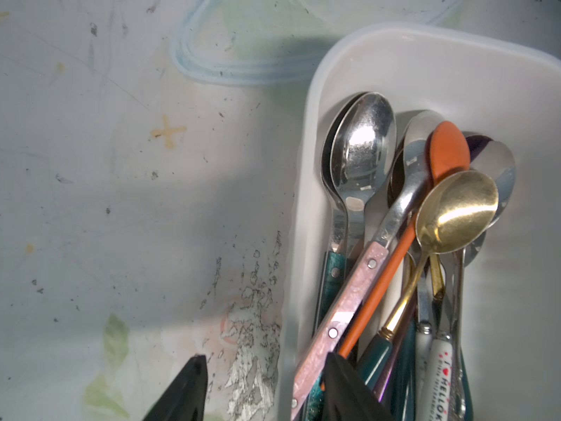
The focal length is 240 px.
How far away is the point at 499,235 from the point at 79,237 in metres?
0.29

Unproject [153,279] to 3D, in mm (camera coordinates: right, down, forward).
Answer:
(-85, 43, 150)

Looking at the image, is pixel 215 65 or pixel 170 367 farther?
pixel 215 65

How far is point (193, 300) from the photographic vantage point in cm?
15.2

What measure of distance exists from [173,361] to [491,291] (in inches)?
8.89

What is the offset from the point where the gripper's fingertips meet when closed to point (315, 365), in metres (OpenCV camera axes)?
(0.027, 0.031, 0.045)

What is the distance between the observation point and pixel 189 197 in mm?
160

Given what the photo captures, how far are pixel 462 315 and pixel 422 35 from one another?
17.4 centimetres

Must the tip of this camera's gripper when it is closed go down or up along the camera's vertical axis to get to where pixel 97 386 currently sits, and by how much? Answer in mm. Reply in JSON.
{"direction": "down", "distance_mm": 48}

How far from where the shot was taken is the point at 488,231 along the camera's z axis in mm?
188

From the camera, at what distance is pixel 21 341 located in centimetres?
13.2

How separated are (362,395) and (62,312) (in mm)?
178

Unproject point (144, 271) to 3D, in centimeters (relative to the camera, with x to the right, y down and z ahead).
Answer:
(-9.0, 3.8, 14.9)

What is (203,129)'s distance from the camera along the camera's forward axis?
16.8 centimetres

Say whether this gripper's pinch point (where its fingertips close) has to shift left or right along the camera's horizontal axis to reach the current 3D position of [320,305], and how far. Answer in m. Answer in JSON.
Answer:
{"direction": "right", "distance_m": 0.032}

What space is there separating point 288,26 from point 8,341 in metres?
0.28

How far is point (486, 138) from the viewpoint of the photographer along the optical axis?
0.17 metres

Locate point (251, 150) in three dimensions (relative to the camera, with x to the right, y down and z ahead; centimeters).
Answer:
(-2.1, -3.9, 17.1)

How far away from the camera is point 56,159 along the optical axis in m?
0.15

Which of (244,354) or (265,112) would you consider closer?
(244,354)

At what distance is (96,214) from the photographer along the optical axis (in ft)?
0.49

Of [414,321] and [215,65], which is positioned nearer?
[414,321]

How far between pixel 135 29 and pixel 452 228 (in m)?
0.24

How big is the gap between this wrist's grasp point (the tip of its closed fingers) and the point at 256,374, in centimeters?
7.7

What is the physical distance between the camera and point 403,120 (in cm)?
17.0
